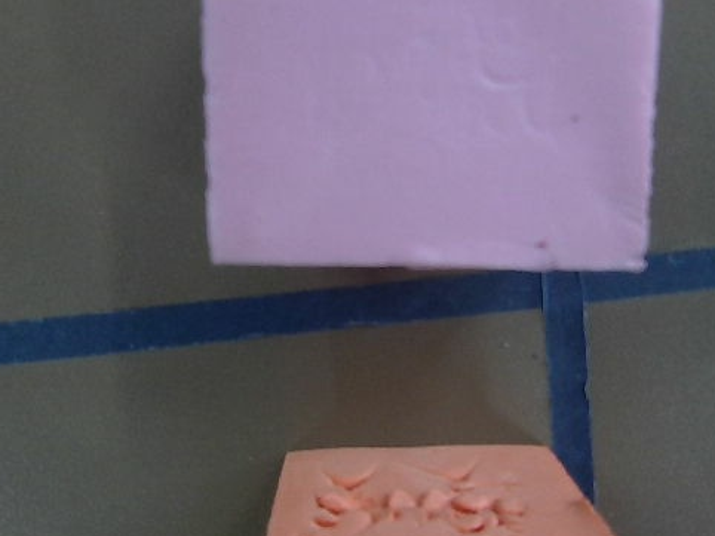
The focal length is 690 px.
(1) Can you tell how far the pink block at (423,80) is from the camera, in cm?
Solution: Looks like 9.3cm.
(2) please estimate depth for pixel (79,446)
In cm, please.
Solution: That's 16.0cm.
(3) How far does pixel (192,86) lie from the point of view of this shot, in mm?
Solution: Maybe 149mm.
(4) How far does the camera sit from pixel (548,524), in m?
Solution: Roughly 0.125m from the viewpoint.
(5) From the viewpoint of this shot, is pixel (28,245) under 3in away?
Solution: no
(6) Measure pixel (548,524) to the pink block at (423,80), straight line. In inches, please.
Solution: Looks like 3.3in.
